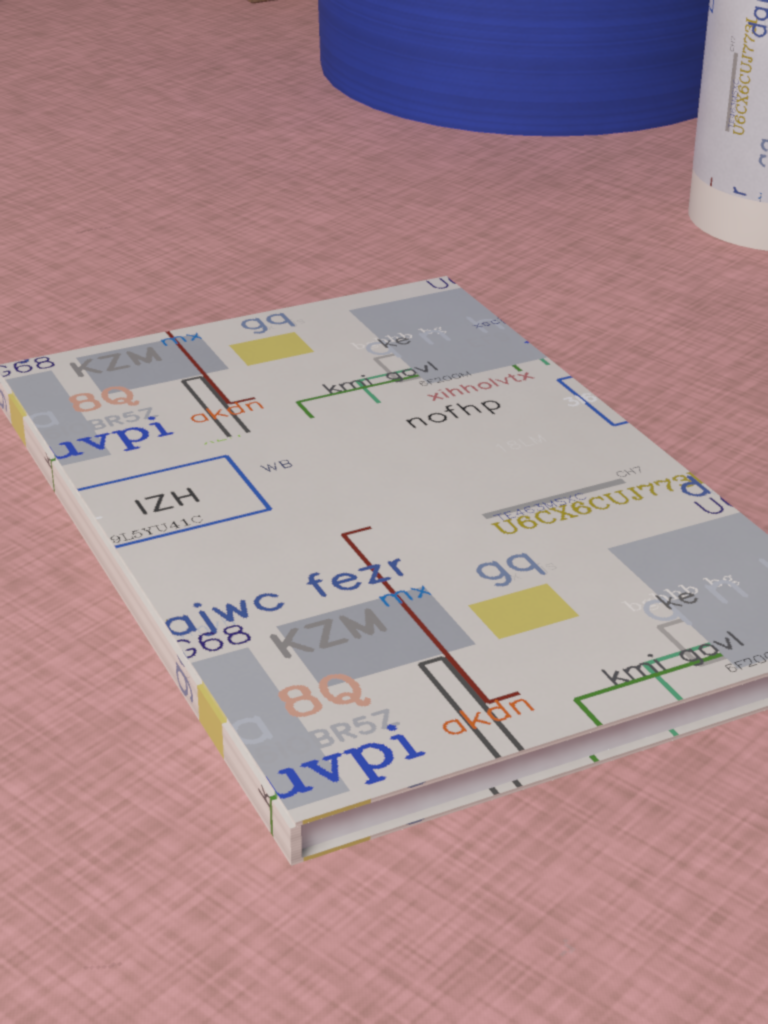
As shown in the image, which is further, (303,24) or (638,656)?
(303,24)

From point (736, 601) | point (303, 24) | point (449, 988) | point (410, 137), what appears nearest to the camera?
point (449, 988)

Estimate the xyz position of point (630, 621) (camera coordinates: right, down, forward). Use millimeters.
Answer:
(49, 22, 351)

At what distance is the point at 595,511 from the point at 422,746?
0.294 ft

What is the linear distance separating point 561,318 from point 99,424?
141 mm

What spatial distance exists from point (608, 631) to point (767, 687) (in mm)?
32

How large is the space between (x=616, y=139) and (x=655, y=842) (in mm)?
357

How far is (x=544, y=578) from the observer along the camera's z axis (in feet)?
1.194

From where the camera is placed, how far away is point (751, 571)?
367mm

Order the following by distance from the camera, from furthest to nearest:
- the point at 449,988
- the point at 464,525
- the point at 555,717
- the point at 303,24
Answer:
1. the point at 303,24
2. the point at 464,525
3. the point at 555,717
4. the point at 449,988

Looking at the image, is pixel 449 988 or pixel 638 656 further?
pixel 638 656

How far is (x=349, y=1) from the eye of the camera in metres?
0.628

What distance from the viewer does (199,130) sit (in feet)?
2.026

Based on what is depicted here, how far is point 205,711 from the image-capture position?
0.333 metres

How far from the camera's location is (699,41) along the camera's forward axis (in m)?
0.615

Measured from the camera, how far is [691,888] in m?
0.301

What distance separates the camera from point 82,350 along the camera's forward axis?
1.479ft

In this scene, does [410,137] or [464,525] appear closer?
[464,525]

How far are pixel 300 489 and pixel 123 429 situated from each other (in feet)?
0.166

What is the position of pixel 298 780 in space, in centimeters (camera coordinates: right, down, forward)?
(-1.5, 4.7, 31.0)

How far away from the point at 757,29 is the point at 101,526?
250mm

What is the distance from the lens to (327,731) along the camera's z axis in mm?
321

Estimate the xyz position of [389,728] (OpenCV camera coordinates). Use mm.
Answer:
(1, 39, 322)
